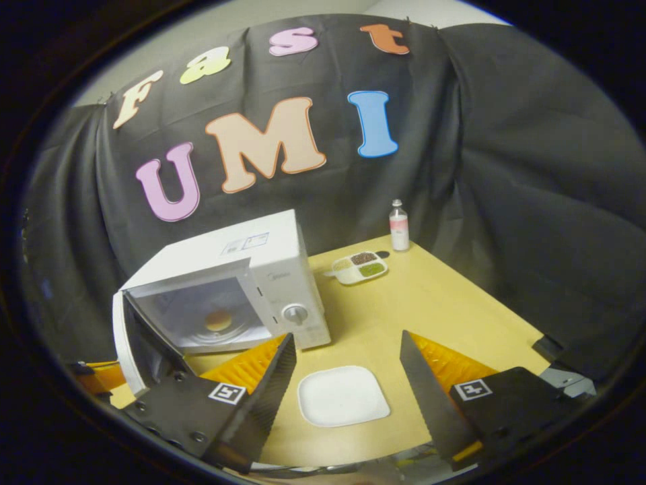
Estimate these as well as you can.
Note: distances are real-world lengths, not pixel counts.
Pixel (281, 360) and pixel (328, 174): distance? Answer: roughly 676 millimetres
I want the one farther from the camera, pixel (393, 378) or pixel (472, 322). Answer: pixel (472, 322)
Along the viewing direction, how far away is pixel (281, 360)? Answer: roughly 108 millimetres
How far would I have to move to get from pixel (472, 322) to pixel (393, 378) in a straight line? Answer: roughly 216 millimetres
